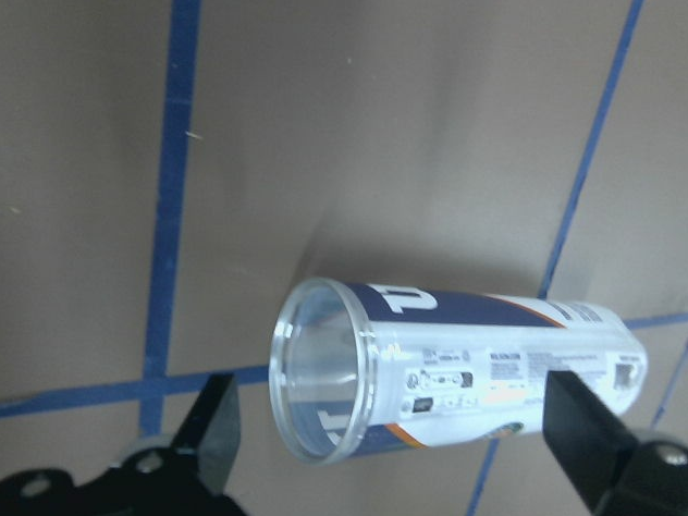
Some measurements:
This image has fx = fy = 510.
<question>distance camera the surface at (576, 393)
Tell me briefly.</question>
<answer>Somewhere near 125 mm.</answer>
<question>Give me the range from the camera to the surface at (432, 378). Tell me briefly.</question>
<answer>199 mm from the camera.</answer>
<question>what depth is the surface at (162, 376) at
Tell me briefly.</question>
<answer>Looks like 220 mm.</answer>
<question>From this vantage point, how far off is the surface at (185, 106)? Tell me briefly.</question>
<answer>Close to 186 mm.</answer>
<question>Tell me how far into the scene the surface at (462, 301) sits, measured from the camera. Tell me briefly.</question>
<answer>It's roughly 236 mm from the lens.</answer>
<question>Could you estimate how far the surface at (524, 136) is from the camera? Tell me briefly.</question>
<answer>Close to 272 mm.</answer>
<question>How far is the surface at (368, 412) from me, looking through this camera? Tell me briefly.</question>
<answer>It's about 184 mm away.</answer>
